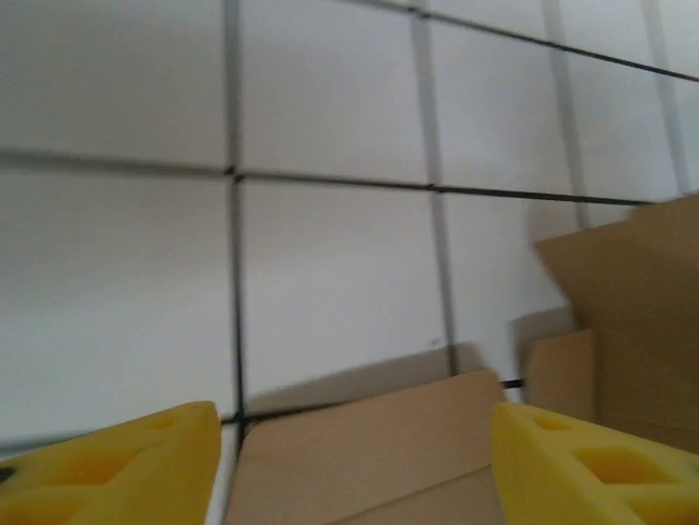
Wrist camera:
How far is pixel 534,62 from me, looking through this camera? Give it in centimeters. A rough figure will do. 26 centimeters
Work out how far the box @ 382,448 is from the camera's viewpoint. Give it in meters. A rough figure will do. 0.19 meters
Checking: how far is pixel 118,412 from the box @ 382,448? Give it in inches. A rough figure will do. 4 inches
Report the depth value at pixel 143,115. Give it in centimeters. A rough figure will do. 17 centimeters
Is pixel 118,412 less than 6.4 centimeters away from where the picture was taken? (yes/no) no
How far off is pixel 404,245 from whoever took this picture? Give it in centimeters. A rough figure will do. 21 centimeters
